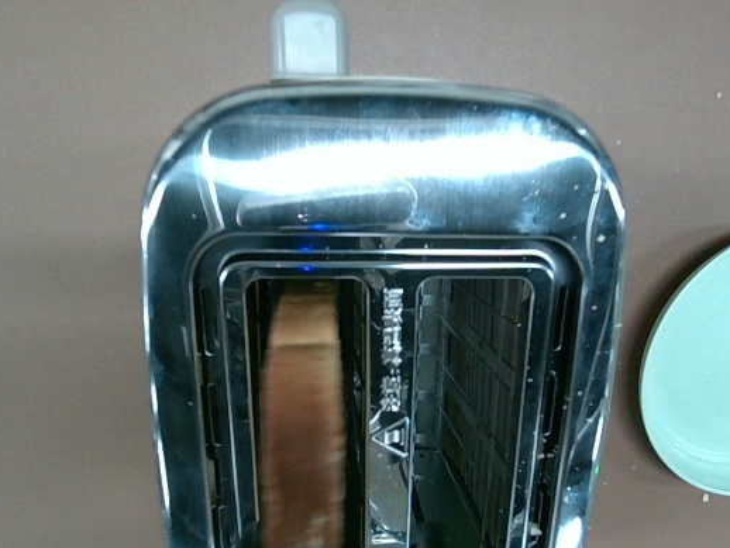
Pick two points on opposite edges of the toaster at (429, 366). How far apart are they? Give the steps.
Real size ≈ 15.0 cm
Edge pixels: (150, 366), (613, 366)
Size in the image = 613 - 150 = 463 px
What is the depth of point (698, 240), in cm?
36.4
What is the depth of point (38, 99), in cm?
30.1
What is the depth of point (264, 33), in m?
0.30
